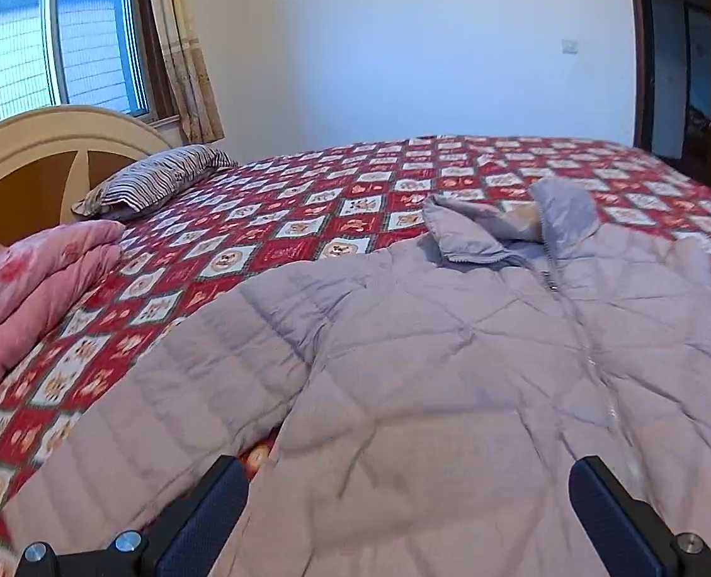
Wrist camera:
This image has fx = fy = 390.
<question>What's the camera depth reading for the spot at pixel (101, 498)? Round it.</question>
<answer>23 cm.</answer>
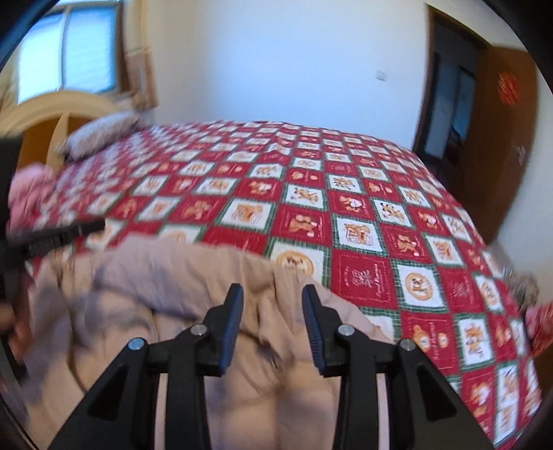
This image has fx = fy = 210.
<question>What's the camera depth reading for the spot at pixel (362, 94)? Round it.</question>
<answer>142 cm.</answer>
